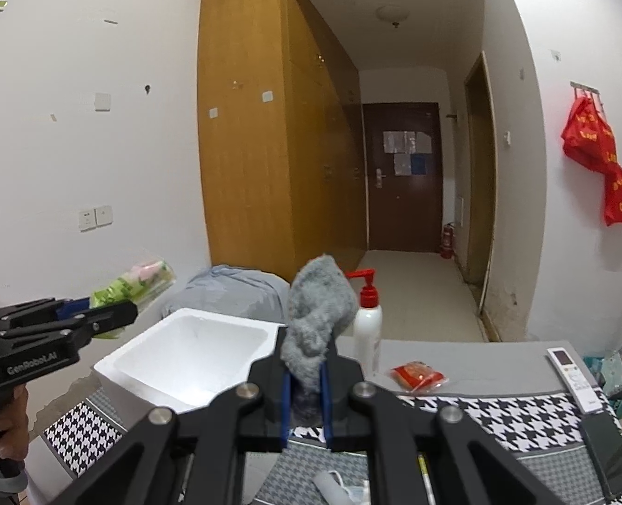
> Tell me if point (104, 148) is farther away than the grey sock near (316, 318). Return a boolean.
true
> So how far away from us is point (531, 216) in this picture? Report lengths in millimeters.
1109 mm
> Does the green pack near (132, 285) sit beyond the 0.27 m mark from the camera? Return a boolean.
false
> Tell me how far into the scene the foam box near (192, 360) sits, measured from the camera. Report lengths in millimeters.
373 mm
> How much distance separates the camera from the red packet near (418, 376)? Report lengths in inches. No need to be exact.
16 in
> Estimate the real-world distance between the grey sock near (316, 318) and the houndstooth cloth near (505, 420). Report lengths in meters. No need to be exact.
0.41 m
